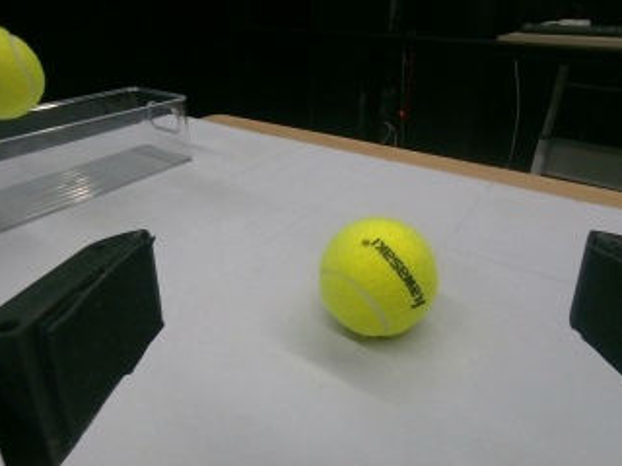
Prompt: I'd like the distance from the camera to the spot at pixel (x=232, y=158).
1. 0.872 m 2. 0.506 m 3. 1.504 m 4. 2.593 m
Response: 2. 0.506 m

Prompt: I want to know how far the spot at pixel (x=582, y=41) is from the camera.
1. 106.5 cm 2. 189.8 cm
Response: 1. 106.5 cm

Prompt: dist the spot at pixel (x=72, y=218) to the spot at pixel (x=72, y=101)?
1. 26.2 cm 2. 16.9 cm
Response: 2. 16.9 cm

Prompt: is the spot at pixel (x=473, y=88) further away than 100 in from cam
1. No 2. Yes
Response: 1. No

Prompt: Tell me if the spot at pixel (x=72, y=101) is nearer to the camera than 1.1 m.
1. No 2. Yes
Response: 2. Yes

